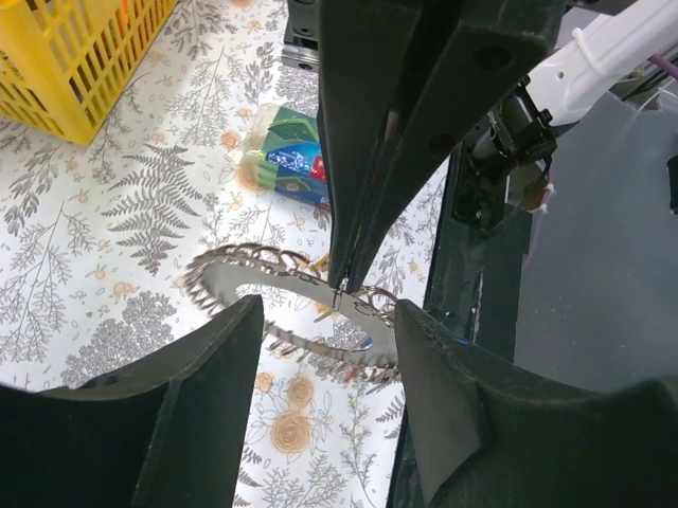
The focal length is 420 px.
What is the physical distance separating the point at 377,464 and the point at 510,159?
1.265ft

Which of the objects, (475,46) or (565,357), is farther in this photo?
(565,357)

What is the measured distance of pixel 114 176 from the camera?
45.7 centimetres

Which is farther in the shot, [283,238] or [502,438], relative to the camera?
[283,238]

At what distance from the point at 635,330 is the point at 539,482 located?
637 mm

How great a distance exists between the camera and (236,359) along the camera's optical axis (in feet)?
0.36

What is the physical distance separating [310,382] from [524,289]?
302 mm

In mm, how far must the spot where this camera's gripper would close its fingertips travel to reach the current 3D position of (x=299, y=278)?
40

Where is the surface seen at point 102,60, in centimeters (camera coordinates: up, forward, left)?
(19.6, 40.9, 22.8)

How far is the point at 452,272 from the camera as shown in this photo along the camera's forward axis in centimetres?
51.6

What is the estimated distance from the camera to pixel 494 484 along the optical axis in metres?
0.06

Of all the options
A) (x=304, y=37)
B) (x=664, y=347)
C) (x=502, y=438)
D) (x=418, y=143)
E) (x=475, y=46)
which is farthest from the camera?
(x=664, y=347)

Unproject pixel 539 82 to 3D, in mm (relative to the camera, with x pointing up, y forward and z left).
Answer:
(183, 427, -217)

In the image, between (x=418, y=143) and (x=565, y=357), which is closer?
(x=418, y=143)

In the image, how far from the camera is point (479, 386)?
0.07 meters

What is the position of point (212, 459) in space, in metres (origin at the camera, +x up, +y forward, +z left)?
(-0.043, 0.087, 0.025)

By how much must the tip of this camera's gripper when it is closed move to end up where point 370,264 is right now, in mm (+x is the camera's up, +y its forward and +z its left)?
(16, 14, -17)

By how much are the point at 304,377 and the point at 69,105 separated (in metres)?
0.35

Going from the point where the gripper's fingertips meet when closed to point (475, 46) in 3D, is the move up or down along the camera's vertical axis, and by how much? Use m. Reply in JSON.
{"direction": "up", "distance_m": 0.064}

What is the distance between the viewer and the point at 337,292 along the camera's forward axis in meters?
0.19

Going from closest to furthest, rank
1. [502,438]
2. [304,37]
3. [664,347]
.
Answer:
[502,438]
[304,37]
[664,347]

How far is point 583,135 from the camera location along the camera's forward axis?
64.2 centimetres

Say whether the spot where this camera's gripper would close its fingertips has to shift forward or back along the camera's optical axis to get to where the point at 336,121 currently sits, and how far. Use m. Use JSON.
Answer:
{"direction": "back", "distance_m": 0.030}

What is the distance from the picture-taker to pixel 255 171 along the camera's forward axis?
18.49 inches

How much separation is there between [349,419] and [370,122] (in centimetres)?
37.9

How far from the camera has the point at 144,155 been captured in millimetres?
472

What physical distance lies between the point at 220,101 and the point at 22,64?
22.9 cm
